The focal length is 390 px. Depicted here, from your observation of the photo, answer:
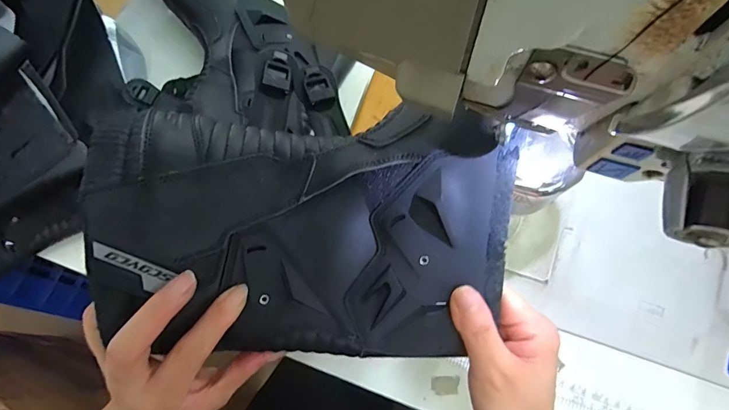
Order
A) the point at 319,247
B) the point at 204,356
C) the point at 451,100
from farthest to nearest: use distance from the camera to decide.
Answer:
the point at 319,247
the point at 204,356
the point at 451,100

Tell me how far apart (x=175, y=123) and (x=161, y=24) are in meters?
0.420

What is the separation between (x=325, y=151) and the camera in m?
0.261

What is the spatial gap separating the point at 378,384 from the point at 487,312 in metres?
0.189

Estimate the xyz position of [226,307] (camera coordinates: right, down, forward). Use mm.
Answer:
(-79, 59, 221)

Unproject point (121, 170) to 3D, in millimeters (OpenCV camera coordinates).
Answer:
(-136, -19, 215)

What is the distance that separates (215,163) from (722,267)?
462mm

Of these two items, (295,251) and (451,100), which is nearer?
(451,100)

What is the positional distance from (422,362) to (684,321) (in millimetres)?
249

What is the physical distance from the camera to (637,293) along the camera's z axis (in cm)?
38.8

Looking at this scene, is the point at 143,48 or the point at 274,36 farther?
the point at 143,48

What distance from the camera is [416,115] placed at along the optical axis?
0.266 meters

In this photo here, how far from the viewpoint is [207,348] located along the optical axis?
0.722 ft

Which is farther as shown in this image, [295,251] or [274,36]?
[274,36]

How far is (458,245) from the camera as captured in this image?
0.246m

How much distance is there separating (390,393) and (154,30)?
0.568 m

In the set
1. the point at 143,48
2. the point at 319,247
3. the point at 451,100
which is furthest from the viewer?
the point at 143,48

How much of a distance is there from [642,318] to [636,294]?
0.022 m

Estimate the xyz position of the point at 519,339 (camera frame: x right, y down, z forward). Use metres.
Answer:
(0.094, 0.082, 0.242)

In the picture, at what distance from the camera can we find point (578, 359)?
375 mm

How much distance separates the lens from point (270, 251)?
0.791ft

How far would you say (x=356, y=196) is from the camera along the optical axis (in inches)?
10.09

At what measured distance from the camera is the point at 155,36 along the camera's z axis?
550 mm
